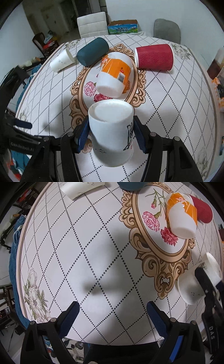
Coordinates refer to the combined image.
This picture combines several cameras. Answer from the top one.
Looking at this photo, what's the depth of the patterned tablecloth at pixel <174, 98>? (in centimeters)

20.1 centimeters

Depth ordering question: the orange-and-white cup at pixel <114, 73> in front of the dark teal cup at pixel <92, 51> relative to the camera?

yes

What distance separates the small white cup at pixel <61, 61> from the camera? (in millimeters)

278 millimeters

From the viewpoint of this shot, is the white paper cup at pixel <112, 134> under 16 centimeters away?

yes

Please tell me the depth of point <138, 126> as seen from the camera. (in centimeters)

8.5 centimeters

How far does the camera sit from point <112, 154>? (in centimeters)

8.1 centimeters

